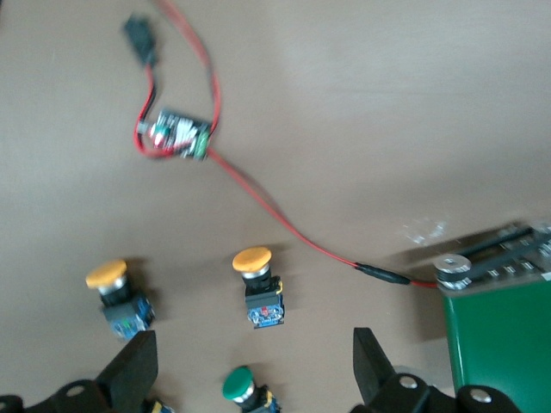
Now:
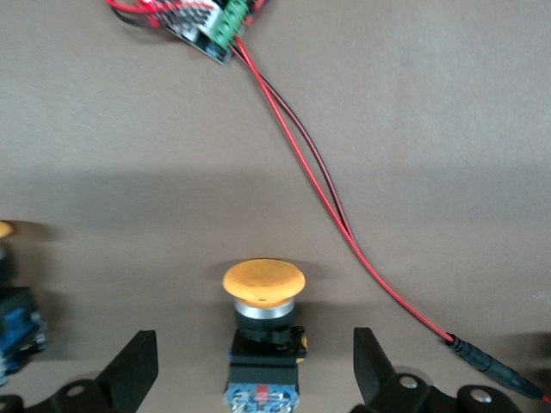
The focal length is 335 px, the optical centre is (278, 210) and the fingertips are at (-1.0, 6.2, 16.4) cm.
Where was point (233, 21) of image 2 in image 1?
[203, 143]
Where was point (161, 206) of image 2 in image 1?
[192, 234]
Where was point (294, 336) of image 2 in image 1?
[274, 281]
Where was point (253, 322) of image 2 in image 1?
[250, 280]
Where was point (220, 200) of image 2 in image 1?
[220, 225]
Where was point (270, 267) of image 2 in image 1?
[253, 252]
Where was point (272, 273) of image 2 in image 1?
[254, 255]
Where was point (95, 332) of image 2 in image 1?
[178, 302]
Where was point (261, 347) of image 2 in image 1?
[257, 290]
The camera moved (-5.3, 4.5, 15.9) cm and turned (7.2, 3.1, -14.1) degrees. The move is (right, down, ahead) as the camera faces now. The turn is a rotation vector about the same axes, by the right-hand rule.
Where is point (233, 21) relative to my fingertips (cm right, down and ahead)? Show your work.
Match in image 1: (203, 143)
Lens distortion: small
With the camera's turn undone = (203, 143) rotated by (-7.2, -3.1, 14.1) degrees = (199, 167)
Shift in y = 167 − 21 = 146 px
Pixels from centre = 167 − 210 = -43 px
Depth = (focal length × move down − pixels from centre × move ahead) / shift = (335 × 4.5 − (-43) × 15.9) / 146 = (1507.5 − (-683.7)) / 146 = 2191.2 / 146 = 15.0 cm
Right of the camera = (x − centre x) × depth / focal length = (233 − 278) × 15.0 / 335 = -2.0 cm
Down from the camera = (y − centre y) × depth / focal length = (21 − 210) × 15.0 / 335 = -8.5 cm
From the fingertips = (right, down, depth) − fingertips = (-2.0, -8.5, 15.0) − (-1.0, 6.2, 16.4) = (-1.0, -14.7, -1.4) cm
Between the fingers? no
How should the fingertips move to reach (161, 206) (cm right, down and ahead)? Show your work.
Match in image 1: (192, 234)
Lens distortion: small
With the camera's turn undone = (192, 234) rotated by (-7.2, -3.1, 14.1) degrees = (163, 252)
Shift in y = 252 − 206 = 46 px
Pixels from centre = 252 − 210 = 42 px
Depth = (focal length × move down − pixels from centre × move ahead) / shift = (335 × 4.5 − 42 × 15.9) / 46 = (1507.5 − 667.8) / 46 = 839.7 / 46 = 18.3 cm
Right of the camera = (x − centre x) × depth / focal length = (161 − 278) × 18.3 / 335 = -6.4 cm
Down from the camera = (y − centre y) × depth / focal length = (206 − 210) × 18.3 / 335 = -0.2 cm
From the fingertips = (right, down, depth) − fingertips = (-6.4, -0.2, 18.3) − (-1.0, 6.2, 16.4) = (-5.4, -6.4, 1.9) cm
Between the fingers? no
